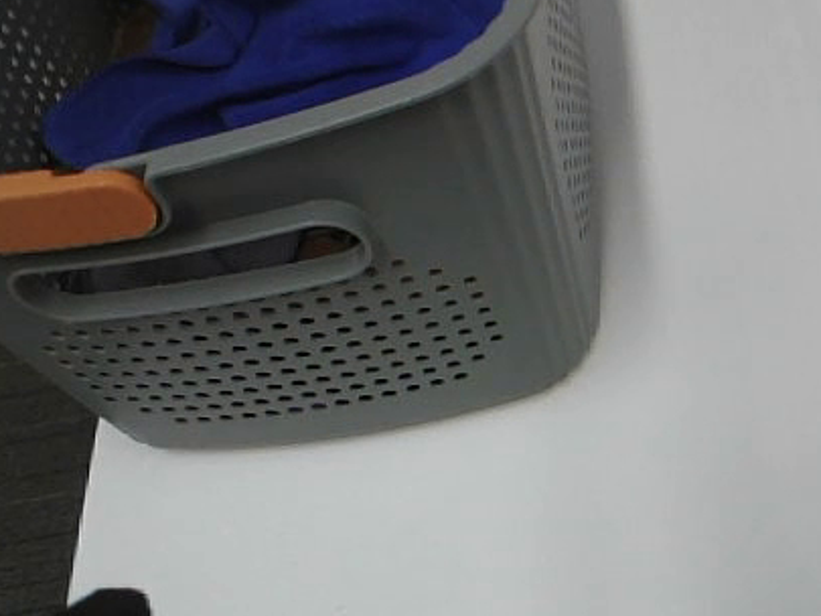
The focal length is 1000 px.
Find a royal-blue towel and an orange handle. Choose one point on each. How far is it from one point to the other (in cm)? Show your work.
Royal-blue towel: pixel (294, 35), depth ≈ 47.8 cm
Orange handle: pixel (29, 211), depth ≈ 28.8 cm
Gap across the image ≈ 12.1 cm
Depth gap = 47.8 - 28.8 = 19.0 cm
Total distance = √(gap across the image² + depth gap²) = √(12.1² + 19.0²) = 22.5 cm
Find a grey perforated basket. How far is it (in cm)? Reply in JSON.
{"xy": [335, 337], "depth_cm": 37.1}
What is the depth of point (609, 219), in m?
0.486
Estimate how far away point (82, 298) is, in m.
0.343
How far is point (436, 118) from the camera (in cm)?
28.5
